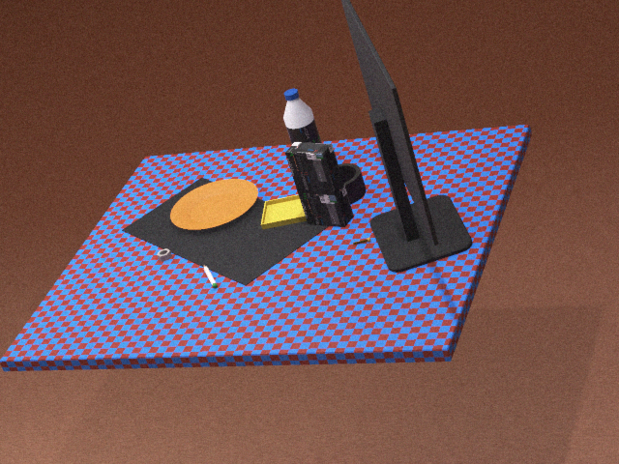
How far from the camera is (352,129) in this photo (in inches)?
190.91

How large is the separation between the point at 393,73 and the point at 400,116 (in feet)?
8.204

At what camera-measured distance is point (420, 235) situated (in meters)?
3.025

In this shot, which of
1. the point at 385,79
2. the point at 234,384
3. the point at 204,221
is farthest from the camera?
the point at 234,384

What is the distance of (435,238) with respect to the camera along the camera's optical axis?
2.749 meters

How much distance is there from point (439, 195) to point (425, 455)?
0.653 metres

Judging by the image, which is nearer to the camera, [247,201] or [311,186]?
[311,186]

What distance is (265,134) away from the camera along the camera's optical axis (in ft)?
16.331

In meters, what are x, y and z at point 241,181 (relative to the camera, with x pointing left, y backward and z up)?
(0.150, -3.396, 0.111)

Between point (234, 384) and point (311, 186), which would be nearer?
point (311, 186)

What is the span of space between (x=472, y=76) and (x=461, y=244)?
2.048 m

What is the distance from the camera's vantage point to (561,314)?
3747mm

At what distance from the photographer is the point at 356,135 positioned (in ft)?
15.762

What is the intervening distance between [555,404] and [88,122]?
2.486m

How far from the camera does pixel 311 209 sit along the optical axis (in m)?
3.160

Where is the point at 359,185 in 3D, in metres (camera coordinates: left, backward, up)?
(-0.103, -3.215, 0.097)

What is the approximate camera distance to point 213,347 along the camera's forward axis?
2.910 m
